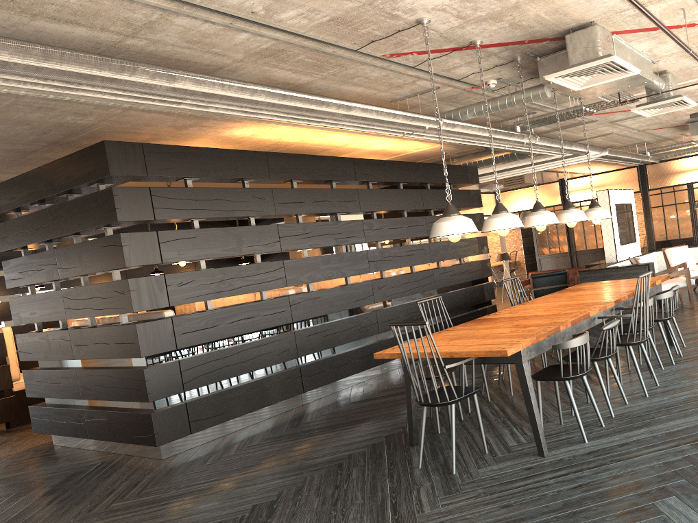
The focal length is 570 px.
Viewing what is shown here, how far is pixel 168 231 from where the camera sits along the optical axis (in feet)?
19.1

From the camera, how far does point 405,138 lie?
8.26 m

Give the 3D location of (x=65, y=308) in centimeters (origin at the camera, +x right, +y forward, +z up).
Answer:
(-253, 645, -45)

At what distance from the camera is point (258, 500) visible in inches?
161

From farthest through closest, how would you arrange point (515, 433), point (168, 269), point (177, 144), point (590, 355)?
point (168, 269)
point (177, 144)
point (515, 433)
point (590, 355)

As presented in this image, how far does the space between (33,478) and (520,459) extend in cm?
436

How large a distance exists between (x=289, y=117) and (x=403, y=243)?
5464mm

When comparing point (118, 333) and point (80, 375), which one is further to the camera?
point (80, 375)

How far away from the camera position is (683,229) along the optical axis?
11.7m

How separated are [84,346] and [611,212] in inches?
295

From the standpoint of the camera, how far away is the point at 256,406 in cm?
620

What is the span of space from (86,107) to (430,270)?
427 cm

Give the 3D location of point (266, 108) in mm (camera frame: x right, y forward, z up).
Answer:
(-585, 4717, 1152)

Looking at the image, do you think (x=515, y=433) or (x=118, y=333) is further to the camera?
(x=118, y=333)

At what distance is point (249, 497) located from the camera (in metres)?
4.20

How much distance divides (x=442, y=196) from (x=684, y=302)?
14.6 feet

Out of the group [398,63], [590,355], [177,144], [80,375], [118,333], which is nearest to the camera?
[590,355]

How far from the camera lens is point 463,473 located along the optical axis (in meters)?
3.67

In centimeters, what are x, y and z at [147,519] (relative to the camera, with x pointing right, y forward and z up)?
(-123, 425, -167)

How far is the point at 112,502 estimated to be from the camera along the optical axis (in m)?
4.77

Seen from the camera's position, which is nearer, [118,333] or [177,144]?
[118,333]

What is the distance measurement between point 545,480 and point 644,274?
2.04 m

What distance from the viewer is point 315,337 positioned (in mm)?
6758
